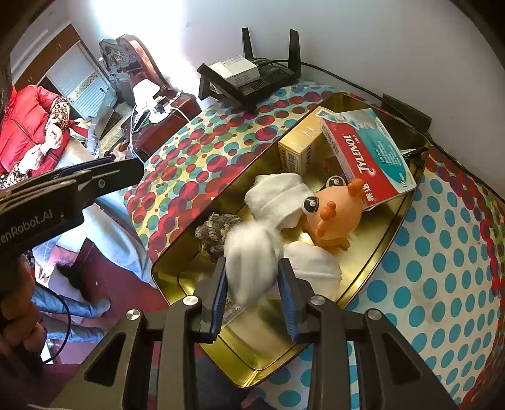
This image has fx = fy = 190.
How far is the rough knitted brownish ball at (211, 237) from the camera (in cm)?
17.8
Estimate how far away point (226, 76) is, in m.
0.285
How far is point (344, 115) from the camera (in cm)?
17.0
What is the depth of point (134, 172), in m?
0.112
